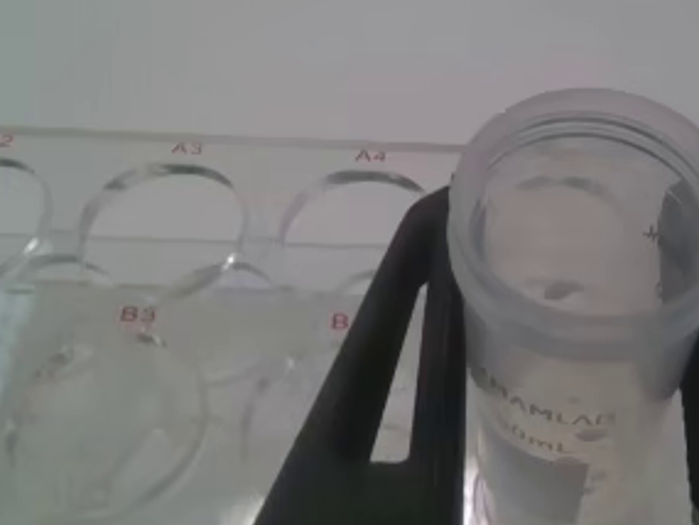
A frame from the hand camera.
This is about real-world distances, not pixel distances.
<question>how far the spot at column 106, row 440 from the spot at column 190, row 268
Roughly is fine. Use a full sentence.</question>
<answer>The direct distance between the spot at column 106, row 440 and the spot at column 190, row 268 works out to 0.03 metres.</answer>
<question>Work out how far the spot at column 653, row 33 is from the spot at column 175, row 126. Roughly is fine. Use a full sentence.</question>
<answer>Between the spot at column 653, row 33 and the spot at column 175, row 126, the distance is 0.16 metres.</answer>
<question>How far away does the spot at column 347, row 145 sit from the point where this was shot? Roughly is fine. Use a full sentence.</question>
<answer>In camera coordinates, the spot at column 347, row 145 has a depth of 0.15 metres.</answer>
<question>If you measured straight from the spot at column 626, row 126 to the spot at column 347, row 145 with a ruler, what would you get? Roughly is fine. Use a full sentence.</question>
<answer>In the real scene, the spot at column 626, row 126 and the spot at column 347, row 145 are separated by 0.06 metres, point to point.</answer>
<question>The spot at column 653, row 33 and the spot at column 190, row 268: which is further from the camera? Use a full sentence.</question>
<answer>Checking the spot at column 653, row 33 against the spot at column 190, row 268, the farther from the camera turns out to be the spot at column 653, row 33.</answer>
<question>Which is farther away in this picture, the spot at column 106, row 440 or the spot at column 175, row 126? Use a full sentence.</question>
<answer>From the camera's viewpoint, the farther of the spot at column 106, row 440 and the spot at column 175, row 126 is the spot at column 175, row 126.</answer>
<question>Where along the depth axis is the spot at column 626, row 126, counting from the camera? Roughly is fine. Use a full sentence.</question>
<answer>The distance between the camera and the spot at column 626, row 126 comes out to 0.10 metres.</answer>
